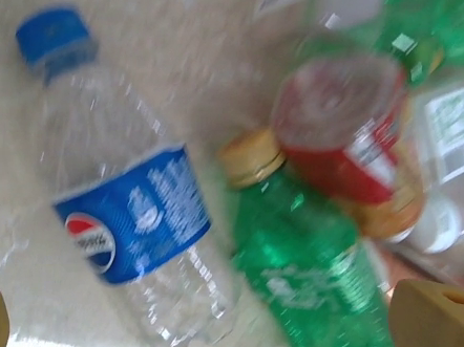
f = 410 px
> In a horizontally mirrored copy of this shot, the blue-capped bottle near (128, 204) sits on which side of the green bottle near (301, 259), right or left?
Right.
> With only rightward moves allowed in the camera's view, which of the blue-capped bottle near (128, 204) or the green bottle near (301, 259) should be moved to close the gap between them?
The blue-capped bottle.
